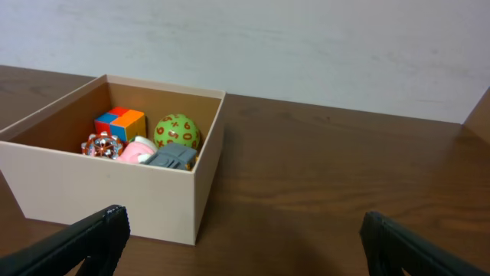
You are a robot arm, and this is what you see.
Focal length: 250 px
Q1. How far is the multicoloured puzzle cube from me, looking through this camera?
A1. Close to 34.5 centimeters.

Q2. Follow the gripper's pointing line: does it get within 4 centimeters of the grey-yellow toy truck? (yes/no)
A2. no

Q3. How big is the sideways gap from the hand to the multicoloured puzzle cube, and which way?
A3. It comes to 17.1 centimeters to the left.

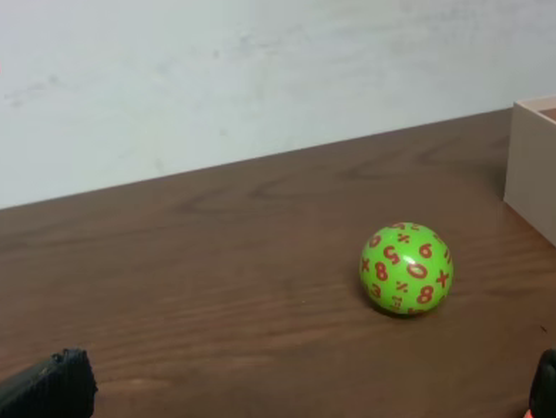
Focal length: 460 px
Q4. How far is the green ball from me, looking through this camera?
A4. Close to 30.9 centimeters.

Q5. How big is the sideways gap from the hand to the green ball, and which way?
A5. It comes to 6.9 centimeters to the right.

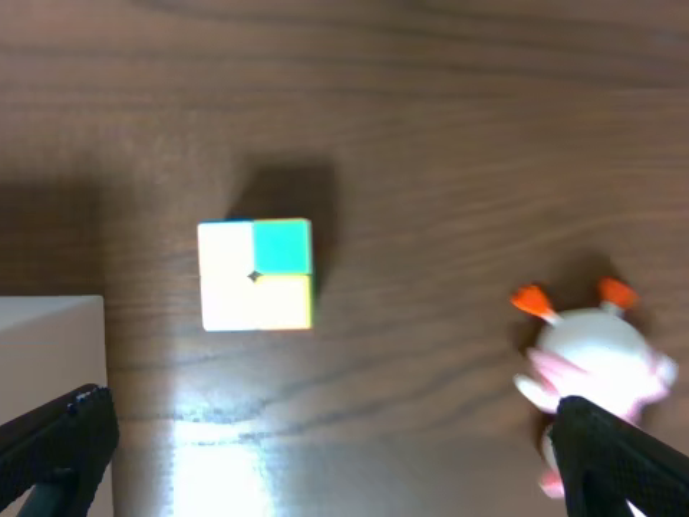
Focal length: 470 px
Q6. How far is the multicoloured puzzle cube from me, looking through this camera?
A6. Close to 21.2 centimeters.

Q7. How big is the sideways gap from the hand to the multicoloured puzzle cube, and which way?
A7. It comes to 3.4 centimeters to the left.

